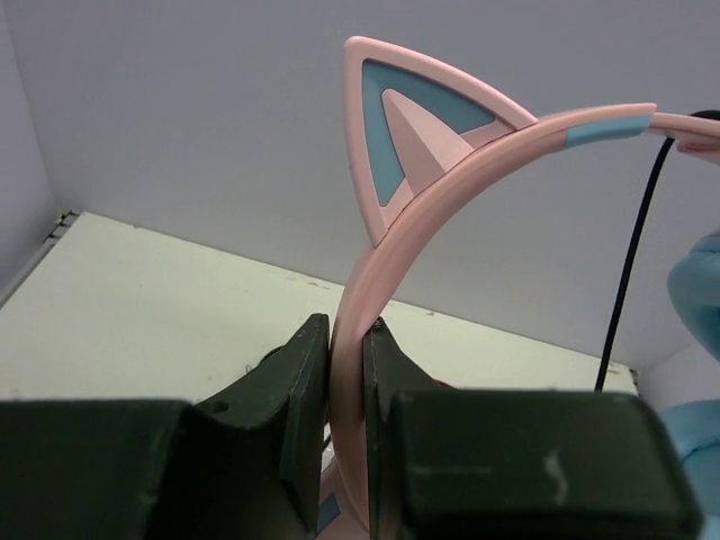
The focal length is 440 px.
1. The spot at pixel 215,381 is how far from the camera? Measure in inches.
Looks like 24.9 in.
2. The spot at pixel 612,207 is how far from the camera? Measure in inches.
Looks like 24.7 in.
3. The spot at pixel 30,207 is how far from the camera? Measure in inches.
Looks like 26.7 in.
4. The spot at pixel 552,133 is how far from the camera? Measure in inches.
Looks like 4.8 in.
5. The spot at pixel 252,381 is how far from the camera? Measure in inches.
Looks like 3.5 in.
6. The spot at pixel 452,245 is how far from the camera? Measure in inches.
Looks like 28.2 in.
